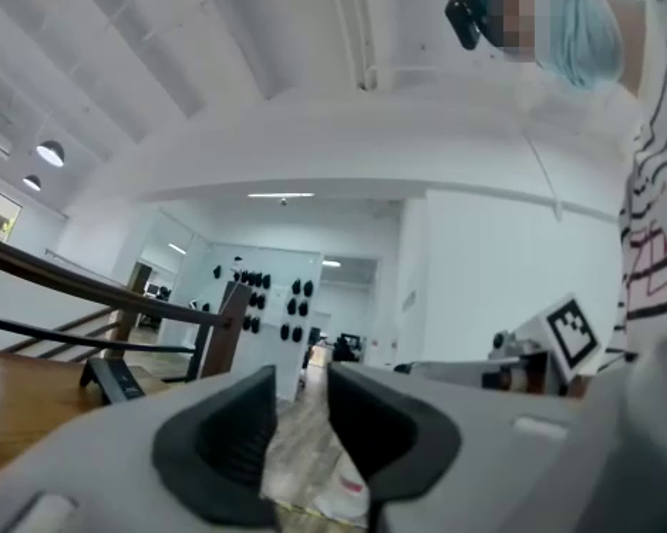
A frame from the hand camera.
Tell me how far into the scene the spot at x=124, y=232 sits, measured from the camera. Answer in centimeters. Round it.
231cm
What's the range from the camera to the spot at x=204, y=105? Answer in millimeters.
2521mm
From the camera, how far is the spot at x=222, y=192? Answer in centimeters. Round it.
200cm
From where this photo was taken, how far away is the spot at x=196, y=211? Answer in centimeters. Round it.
368cm
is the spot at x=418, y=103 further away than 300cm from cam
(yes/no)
no
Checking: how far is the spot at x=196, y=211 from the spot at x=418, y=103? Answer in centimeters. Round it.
411cm
